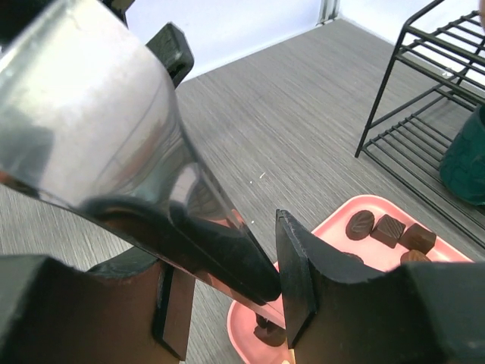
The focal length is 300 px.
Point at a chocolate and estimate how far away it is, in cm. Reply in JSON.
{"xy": [359, 227], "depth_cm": 30.6}
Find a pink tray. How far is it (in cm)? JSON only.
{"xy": [377, 255], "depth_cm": 29.9}
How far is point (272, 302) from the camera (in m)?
0.119
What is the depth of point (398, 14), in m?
0.540
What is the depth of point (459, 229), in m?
0.310
